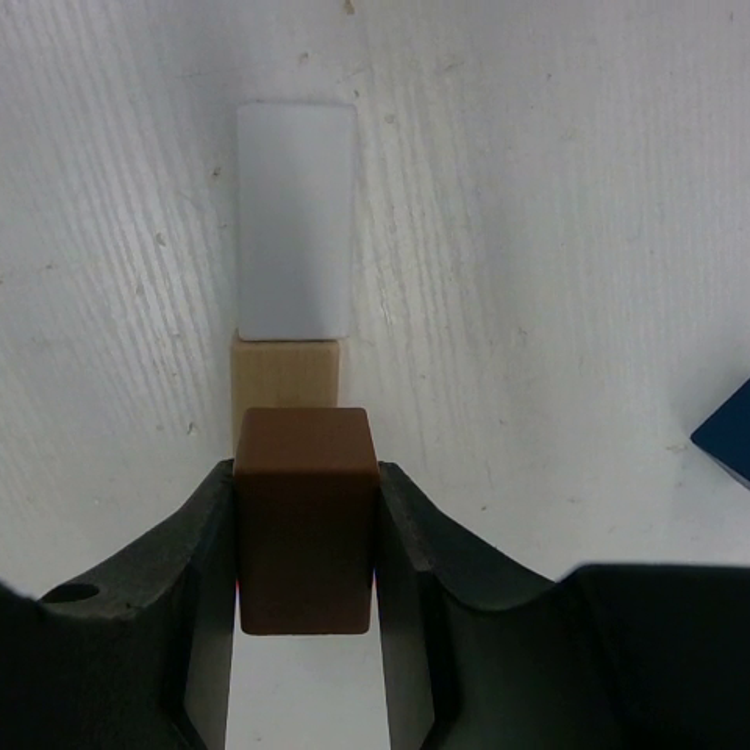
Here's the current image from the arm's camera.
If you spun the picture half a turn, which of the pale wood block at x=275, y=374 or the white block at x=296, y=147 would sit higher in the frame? The pale wood block
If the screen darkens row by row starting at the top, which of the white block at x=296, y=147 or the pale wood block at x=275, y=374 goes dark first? The white block
